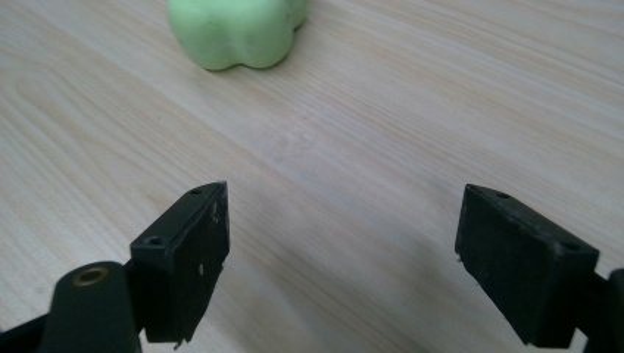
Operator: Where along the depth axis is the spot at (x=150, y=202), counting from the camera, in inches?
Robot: Somewhere near 5.1 inches.
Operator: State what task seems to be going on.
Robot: Possibly reaching for a green object
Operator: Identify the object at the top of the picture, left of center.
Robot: It is a smooth, light green object with a rounded, lobed shape, possibly a flower-shaped bar of soap.
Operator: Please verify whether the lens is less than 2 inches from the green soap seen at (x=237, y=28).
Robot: no
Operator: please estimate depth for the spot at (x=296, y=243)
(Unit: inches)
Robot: It's roughly 4.7 inches from the lens.
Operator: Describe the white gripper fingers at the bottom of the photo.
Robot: The gripper fingers are black, not white.
